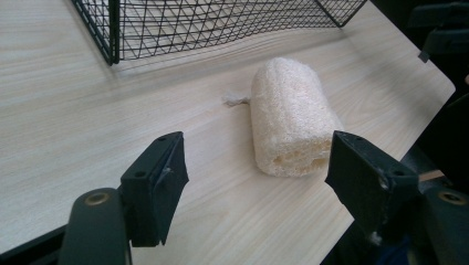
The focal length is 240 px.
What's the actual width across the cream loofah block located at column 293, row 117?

Roughly 5.7 cm

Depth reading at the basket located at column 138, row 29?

Roughly 21.5 cm

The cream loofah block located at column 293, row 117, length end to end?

Roughly 9.2 cm

